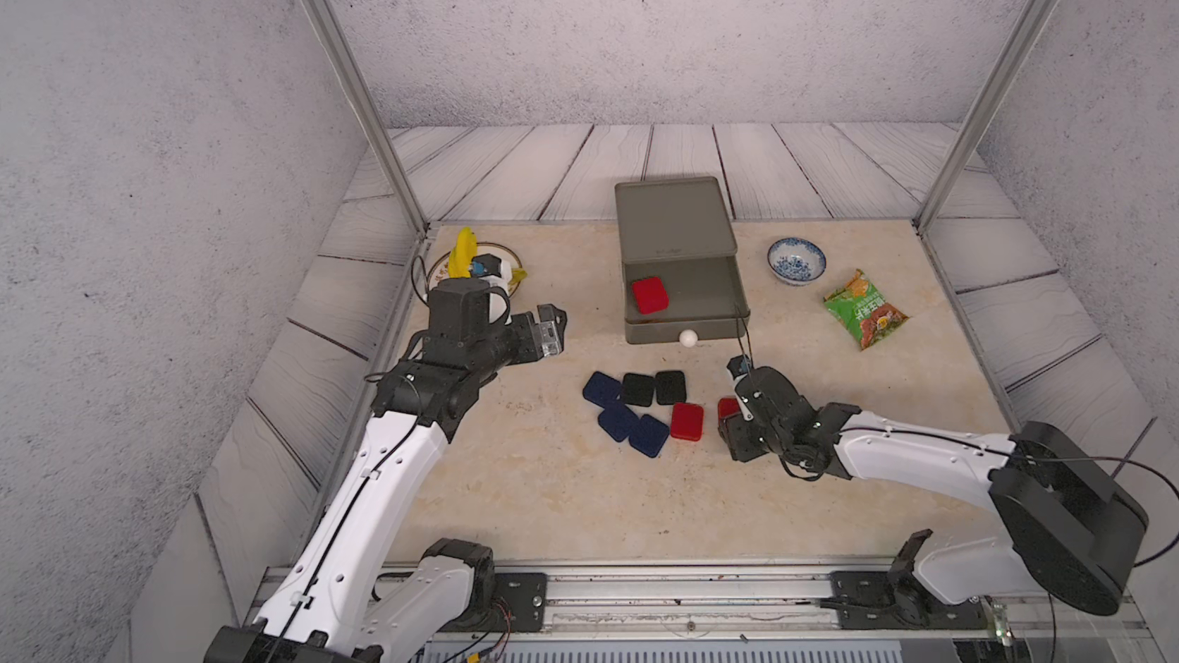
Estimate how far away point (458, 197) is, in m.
1.226
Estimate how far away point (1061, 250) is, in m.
0.872
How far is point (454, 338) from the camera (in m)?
0.560
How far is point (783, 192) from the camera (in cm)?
121.4
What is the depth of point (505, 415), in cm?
94.1
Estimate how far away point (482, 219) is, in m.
1.268
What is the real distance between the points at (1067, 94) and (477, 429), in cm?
111.5
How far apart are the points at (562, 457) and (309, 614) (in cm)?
51.6
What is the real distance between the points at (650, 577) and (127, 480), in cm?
63.9
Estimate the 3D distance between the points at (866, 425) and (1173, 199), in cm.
50.7
